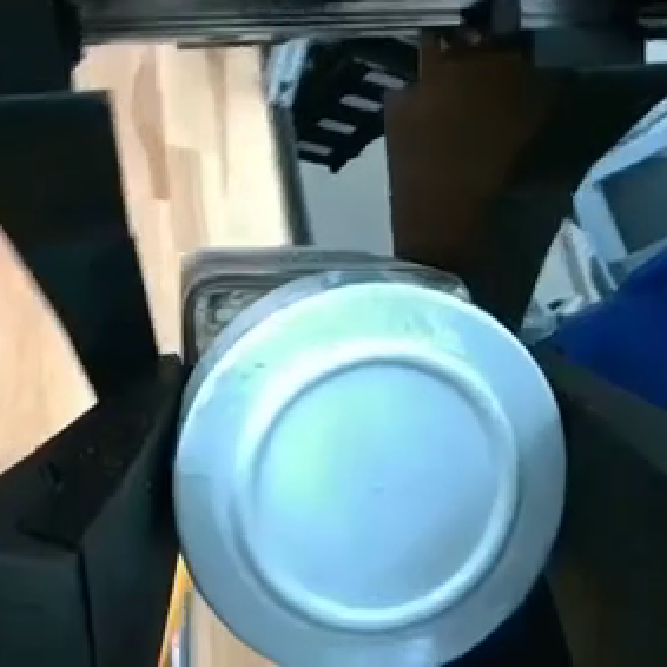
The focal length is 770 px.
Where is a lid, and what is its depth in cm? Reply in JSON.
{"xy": [373, 439], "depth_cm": 8.1}
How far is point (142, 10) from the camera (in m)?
0.106
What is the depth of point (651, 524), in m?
0.067
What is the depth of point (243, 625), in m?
0.082
